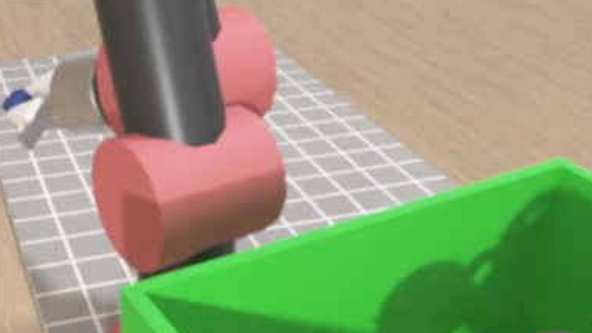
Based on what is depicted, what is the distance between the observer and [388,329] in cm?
49.1

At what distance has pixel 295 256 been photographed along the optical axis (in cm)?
41.5

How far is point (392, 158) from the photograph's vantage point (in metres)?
1.021

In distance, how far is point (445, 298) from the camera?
512mm
